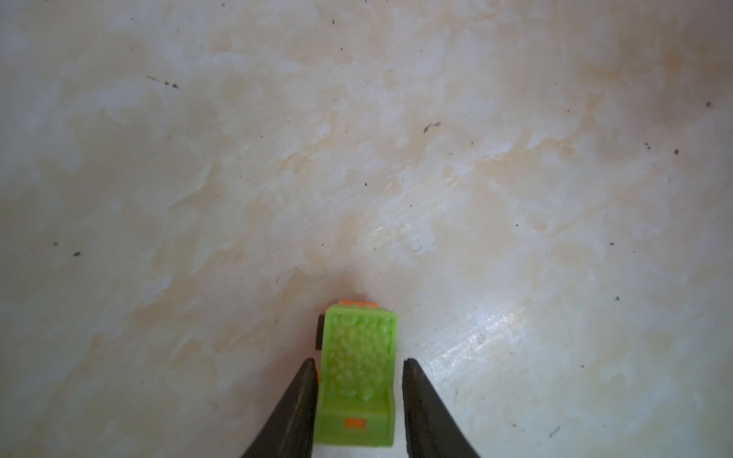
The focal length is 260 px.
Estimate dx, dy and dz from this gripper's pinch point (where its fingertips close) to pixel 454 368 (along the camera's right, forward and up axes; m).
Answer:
(0.043, 0.022, -0.010)

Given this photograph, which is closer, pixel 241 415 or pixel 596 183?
pixel 241 415

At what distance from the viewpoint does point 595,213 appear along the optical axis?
128 mm

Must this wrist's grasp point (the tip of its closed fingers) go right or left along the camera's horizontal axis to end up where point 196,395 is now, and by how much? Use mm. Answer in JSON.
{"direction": "left", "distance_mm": 67}

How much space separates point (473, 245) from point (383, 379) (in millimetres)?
70

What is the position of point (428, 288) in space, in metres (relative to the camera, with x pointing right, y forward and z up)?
(0.031, 0.118, -0.028)

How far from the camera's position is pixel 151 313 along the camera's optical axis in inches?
4.25

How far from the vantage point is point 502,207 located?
0.12 m

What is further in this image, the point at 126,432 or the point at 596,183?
the point at 596,183

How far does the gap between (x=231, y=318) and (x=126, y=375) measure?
45mm

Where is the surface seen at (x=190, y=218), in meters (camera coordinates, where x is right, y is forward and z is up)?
(-0.075, 0.112, 0.002)

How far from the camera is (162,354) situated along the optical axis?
0.351 feet

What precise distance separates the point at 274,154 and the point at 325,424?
100 mm

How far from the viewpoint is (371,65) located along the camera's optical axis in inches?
4.93

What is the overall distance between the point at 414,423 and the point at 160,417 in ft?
0.34

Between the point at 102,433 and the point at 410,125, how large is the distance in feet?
0.58

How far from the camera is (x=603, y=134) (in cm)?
13.2

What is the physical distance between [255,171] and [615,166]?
179 mm

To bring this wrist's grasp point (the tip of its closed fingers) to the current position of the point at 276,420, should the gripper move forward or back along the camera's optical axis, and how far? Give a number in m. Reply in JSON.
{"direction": "back", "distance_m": 0.029}

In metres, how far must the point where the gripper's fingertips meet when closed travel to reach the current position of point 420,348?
0.04

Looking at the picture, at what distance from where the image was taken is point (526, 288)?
122 millimetres

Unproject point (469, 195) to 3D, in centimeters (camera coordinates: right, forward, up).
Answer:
(5.2, 12.4, 1.3)

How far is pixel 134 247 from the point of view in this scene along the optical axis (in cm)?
11.0

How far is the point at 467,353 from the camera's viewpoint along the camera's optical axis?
0.384 feet
